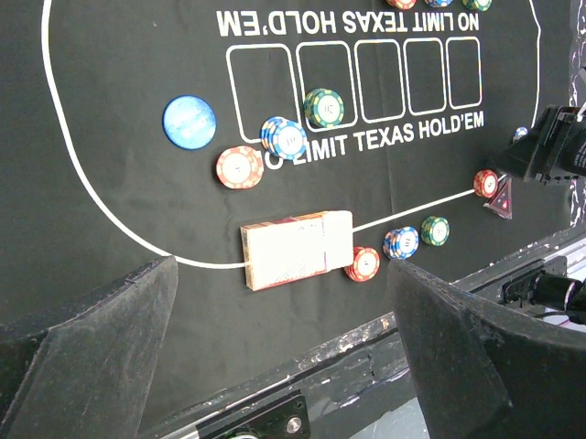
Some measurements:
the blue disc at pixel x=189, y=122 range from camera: 33.2 centimetres
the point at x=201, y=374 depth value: 37.6 centimetres
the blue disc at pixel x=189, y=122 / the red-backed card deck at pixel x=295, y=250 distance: 16.6 centimetres
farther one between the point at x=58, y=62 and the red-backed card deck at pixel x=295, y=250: The red-backed card deck at pixel x=295, y=250
